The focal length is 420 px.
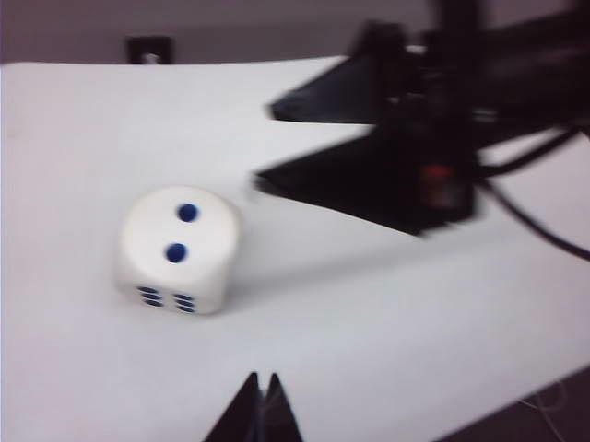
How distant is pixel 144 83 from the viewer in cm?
44.9

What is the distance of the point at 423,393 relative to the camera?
37.5cm

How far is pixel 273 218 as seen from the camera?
0.42 m

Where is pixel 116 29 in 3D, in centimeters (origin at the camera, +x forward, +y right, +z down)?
(80.2, -35.5, -36.7)

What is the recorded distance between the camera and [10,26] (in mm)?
730

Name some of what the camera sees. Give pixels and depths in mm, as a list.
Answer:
- white table (415, 322): 402 mm
- dice (180, 248): 296 mm

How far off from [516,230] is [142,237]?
0.41 meters

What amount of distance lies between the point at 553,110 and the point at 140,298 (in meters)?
0.30

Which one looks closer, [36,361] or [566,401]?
[36,361]

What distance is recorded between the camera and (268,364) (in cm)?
35.4

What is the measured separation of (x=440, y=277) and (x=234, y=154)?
0.815ft

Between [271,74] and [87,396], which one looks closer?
[87,396]

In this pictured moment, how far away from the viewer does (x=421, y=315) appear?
0.41m

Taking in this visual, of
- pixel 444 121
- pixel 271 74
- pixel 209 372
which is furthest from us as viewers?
pixel 271 74

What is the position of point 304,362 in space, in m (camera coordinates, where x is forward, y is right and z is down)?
(0.361, 0.002, 0.121)

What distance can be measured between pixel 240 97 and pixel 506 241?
13.41 inches

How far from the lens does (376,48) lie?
0.800 feet

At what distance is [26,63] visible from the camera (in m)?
0.42
